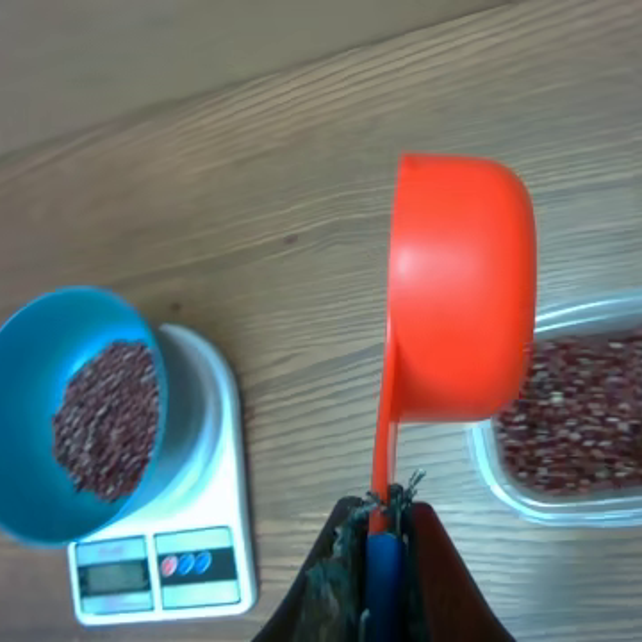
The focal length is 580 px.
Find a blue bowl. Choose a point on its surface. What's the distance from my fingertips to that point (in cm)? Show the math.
Where the fingertips would meet: at (398, 530), depth: about 9.5 cm
Blue bowl: at (61, 329), depth: about 42.5 cm
Forward = object depth - fingertip depth = 42.5 - 9.5 = 33.0 cm
Right of the fingertips: about -25.0 cm
Down from the fingertips: about -2.7 cm
Straight-line distance = sqrt(forward^2 + right^2 + down^2) = sqrt(33.0^2 + (-25.0)^2 + (-2.7)^2) = 41.5 cm
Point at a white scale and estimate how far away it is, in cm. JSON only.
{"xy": [161, 569], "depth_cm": 42.5}
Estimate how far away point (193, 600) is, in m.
0.416
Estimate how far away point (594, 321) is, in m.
0.334
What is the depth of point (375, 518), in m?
0.083
